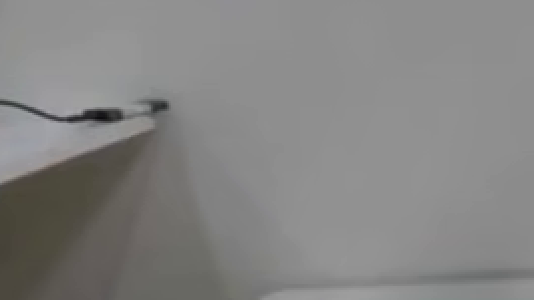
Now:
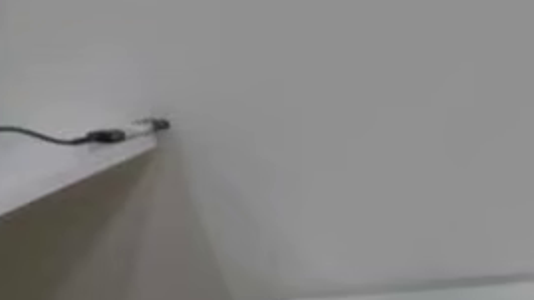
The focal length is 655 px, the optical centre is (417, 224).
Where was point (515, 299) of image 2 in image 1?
[514, 294]
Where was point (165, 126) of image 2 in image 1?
[164, 107]
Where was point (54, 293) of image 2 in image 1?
[46, 274]
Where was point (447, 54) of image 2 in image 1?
[453, 42]
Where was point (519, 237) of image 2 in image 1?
[520, 232]
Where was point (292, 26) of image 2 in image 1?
[296, 9]
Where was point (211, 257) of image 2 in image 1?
[206, 242]
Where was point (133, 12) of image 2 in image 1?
out of view
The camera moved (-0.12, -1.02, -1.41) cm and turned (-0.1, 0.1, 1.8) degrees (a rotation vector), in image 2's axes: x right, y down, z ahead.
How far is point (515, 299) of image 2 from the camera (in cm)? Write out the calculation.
Match in image 1: (514, 294)
Lens distortion: small
Corrected for the turn = (514, 294) rotated by (0.1, -0.1, -1.8) degrees = (515, 290)
Shift in y = 290 - 299 = -9 px, too small to triangulate
Depth by eye: about 67.3 cm
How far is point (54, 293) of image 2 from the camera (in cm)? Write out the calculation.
Match in image 1: (46, 274)
Lens distortion: small
Corrected for the turn = (46, 274) rotated by (0.1, -0.1, -1.8) degrees = (46, 285)
Shift in x = 46 - 54 = -8 px, too small to triangulate
Depth by eye: about 80.6 cm
